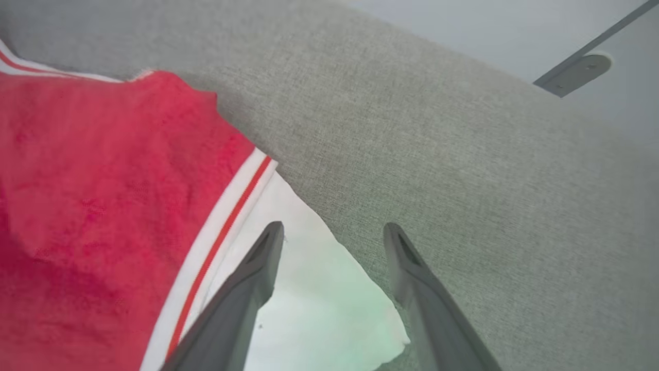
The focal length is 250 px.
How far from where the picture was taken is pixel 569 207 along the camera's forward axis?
0.193 metres

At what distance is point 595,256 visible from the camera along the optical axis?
0.187 meters

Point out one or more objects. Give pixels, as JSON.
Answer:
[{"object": "grey metal bracket", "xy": [576, 72]}]

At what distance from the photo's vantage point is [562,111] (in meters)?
0.213

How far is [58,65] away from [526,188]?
0.343 m

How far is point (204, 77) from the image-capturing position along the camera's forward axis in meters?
0.174

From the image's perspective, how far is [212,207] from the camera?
0.492 feet

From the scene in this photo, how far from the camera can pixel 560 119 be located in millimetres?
211

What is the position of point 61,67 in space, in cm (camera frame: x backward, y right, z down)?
(-16.3, -18.1, -8.0)

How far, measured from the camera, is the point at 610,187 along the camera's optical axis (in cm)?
20.5

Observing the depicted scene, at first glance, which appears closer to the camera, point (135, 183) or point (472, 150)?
point (135, 183)

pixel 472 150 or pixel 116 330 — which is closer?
pixel 116 330

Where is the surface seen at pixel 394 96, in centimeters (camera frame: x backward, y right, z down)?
(-19.1, 4.8, -6.7)

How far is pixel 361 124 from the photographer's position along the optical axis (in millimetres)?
181

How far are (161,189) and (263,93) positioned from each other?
0.089 m

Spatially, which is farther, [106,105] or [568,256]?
[568,256]

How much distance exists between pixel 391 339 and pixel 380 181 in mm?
97

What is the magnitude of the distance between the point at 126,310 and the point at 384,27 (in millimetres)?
261
